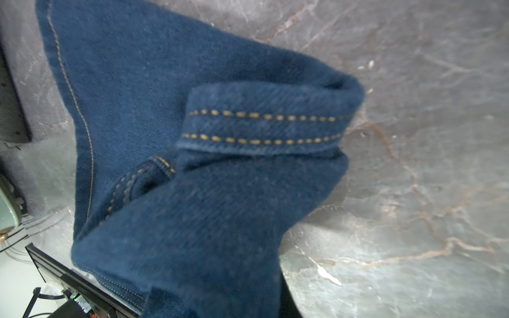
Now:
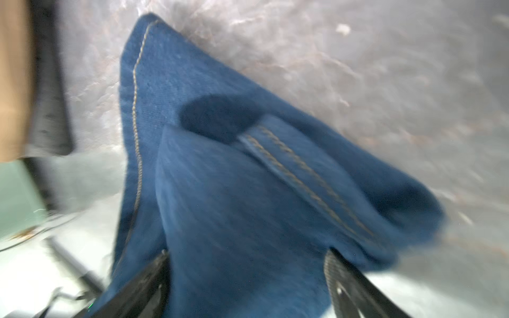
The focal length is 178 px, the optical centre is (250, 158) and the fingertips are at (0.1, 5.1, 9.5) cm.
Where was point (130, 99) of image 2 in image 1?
[58, 64]
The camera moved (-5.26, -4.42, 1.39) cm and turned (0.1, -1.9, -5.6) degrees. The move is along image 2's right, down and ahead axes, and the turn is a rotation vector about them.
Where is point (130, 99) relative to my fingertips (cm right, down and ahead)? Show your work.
Same point in image 1: (58, 64)
Lens distortion: small
Corrected for the turn = (58, 64) rotated by (-0.1, 1.9, 5.6) degrees = (80, 50)
Shift in x = 80 - 130 = -50 px
Pixels from centre = 80 - 250 = -170 px
Depth = (focal length * move right - pixels from centre * move ahead) / shift = (178 * (-5.26) - (-170) * 1.39) / (-50) = (-936.28 - (-236.3)) / (-50) = -699.98 / (-50) = 14.0 cm
Right of the camera: about -9.4 cm
Down from the camera: about -4.4 cm
Offset = (right, down, depth) - fingertips = (-9.4, -4.4, 14.0) - (0.1, 5.1, 9.5) = (-9.5, -9.5, 4.5) cm
Between the fingers? no
